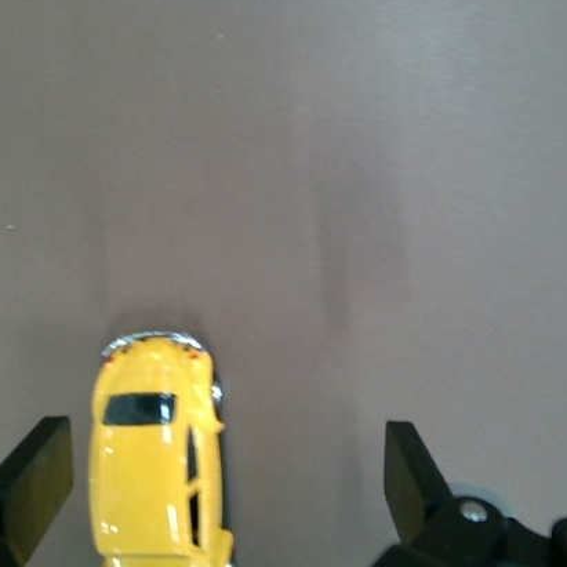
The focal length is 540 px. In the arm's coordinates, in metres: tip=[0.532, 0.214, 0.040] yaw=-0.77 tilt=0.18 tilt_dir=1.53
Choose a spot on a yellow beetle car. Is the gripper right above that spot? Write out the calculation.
Yellow beetle car: at (159, 458)
Spot straight below the gripper: (253, 393)
Gap right in the picture ≈ -0.026 m
Gap up in the picture ≈ -0.012 m
Picture right, in the arm's axes = (cos(yaw), sin(yaw)) = (cos(-0.77), sin(-0.77)) = (0.718, -0.696)
Picture up, in the arm's axes = (-sin(yaw), cos(yaw)) = (0.696, 0.718)
Move = gap right · picture right + gap up · picture up = -0.026 · (0.718, -0.696) + (-0.012) · (0.696, 0.718) = (-0.027, 0.009) m
Goal = tip + move = (0.532, 0.214) + (-0.027, 0.009) = (0.505, 0.223) m
Length of the move = √((-0.027)² + 0.009²) = 0.028 m
Lined up (within 0.02 m)? 0.028 ≥ 0.02, so no
